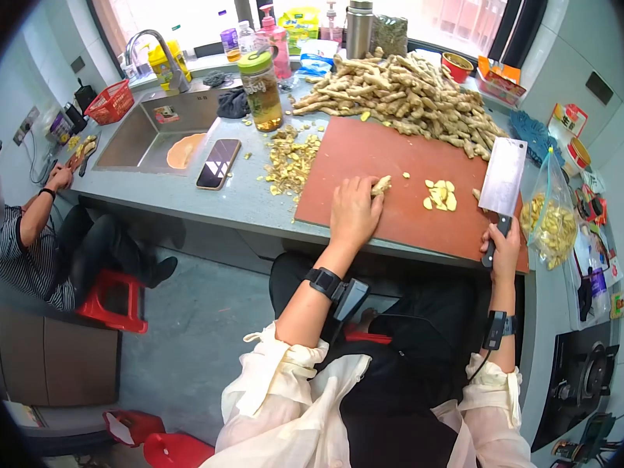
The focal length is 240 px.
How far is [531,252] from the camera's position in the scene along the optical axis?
38.8cm

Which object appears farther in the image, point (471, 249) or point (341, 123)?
point (341, 123)

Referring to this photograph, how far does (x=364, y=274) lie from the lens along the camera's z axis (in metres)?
1.217

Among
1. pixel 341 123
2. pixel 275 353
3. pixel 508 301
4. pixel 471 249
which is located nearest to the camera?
pixel 275 353

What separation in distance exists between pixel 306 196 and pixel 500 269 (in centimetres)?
40.3

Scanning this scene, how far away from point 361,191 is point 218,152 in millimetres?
364

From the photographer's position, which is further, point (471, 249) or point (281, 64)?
point (281, 64)

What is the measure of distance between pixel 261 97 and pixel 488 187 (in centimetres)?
52.8

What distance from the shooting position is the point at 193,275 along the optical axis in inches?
49.10

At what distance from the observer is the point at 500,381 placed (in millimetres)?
248

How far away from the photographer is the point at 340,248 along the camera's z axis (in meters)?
0.384

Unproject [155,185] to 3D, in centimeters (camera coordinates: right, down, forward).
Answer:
(-42.1, -12.6, 53.2)

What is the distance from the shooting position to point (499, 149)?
1.215ft

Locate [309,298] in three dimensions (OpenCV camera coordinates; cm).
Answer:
(-0.4, 9.6, 34.9)

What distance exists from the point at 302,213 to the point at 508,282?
418 mm

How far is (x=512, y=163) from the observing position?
342 mm

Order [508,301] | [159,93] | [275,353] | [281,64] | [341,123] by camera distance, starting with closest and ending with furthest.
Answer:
[275,353] < [508,301] < [341,123] < [281,64] < [159,93]

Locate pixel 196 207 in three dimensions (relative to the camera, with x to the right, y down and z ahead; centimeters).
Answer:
(-26.0, -5.9, 49.3)

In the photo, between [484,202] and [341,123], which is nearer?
[484,202]

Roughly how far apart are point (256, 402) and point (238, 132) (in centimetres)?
59.6

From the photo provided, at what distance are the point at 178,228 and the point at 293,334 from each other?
1.296 metres

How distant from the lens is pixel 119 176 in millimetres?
546

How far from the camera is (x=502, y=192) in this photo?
0.363 meters
